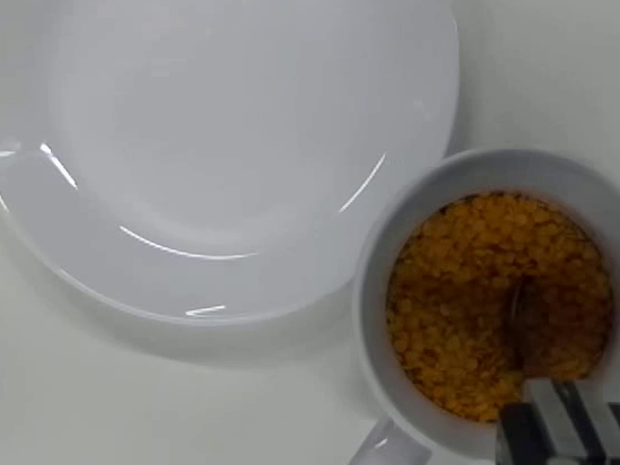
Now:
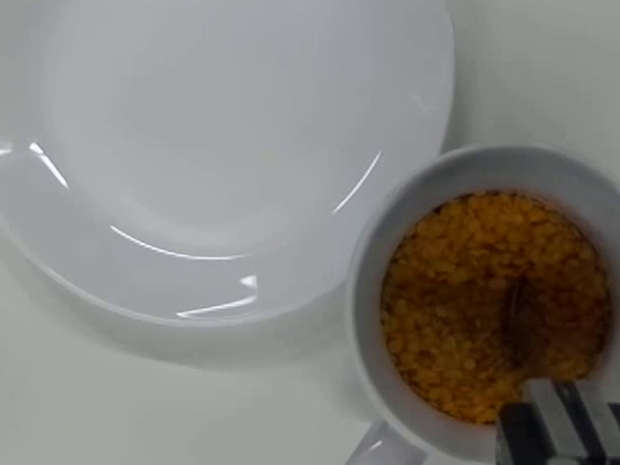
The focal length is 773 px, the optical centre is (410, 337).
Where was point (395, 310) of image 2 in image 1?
[400, 310]
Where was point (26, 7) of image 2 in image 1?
[35, 8]
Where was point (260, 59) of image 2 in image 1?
[266, 60]
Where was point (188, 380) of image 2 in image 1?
[193, 379]
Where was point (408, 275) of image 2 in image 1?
[413, 275]
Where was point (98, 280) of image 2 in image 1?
[106, 279]
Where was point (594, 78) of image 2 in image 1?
[598, 80]
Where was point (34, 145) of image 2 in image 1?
[43, 145]
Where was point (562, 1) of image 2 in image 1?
[566, 4]
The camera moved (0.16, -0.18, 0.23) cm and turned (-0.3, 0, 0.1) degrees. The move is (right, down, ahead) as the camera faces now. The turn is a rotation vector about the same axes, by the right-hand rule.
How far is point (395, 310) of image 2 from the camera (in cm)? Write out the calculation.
In image 1: (400, 310)
Lens distortion: small
Corrected for the turn = (400, 310) rotated by (0.3, 0, -0.1) degrees = (400, 306)
Disparity in x = 400 - 395 = 5 px, too small to triangulate
Depth ≈ 20.9 cm
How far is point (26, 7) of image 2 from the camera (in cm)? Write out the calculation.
In image 1: (35, 8)
Lens distortion: small
Corrected for the turn = (35, 8) rotated by (0.3, 0, -0.1) degrees = (34, 4)
Disparity in x = 34 - 26 = 8 px, too small to triangulate
Depth ≈ 29.8 cm
